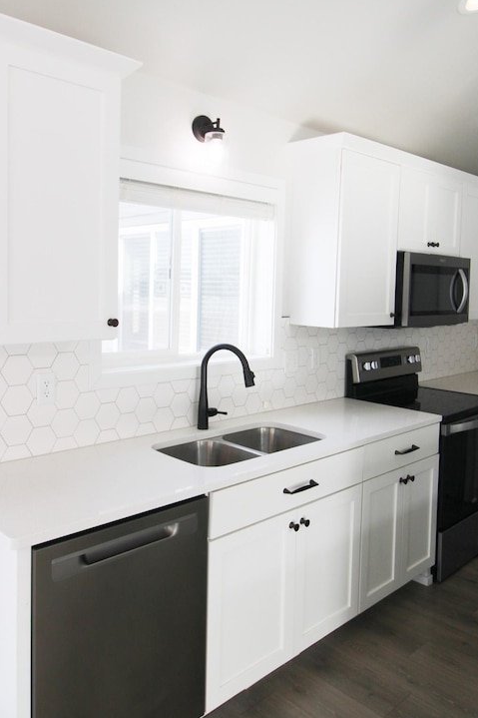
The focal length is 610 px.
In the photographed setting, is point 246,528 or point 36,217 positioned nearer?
point 36,217

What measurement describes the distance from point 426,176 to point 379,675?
2456 millimetres

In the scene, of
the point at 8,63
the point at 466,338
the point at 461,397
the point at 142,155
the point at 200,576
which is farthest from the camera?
the point at 466,338

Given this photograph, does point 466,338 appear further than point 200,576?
Yes

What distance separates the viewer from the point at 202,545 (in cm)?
193

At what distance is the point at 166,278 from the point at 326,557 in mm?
1315

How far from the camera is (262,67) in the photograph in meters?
2.50

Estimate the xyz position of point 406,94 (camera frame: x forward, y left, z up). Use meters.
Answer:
(3.03, -0.85, 1.33)

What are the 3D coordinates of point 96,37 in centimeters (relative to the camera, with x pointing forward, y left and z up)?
(206, 49, 111)

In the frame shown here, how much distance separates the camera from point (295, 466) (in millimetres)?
2247

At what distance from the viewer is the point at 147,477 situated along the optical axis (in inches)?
76.9

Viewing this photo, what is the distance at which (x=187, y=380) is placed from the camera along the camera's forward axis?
2.62 m

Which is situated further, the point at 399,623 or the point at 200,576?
the point at 399,623

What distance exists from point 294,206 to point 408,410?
119 centimetres

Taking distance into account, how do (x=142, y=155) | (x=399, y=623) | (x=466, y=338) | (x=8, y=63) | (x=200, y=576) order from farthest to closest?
(x=466, y=338) → (x=399, y=623) → (x=142, y=155) → (x=200, y=576) → (x=8, y=63)

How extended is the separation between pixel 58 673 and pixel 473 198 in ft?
11.3

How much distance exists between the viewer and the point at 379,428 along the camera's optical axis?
9.00ft

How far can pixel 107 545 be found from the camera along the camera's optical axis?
1.67 meters

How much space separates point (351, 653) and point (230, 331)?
58.8 inches

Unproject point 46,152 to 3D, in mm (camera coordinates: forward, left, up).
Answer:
(1731, 553, 594)

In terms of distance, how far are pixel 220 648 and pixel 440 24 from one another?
2598mm

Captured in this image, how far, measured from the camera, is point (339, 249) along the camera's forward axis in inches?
112

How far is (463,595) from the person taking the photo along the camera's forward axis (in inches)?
120
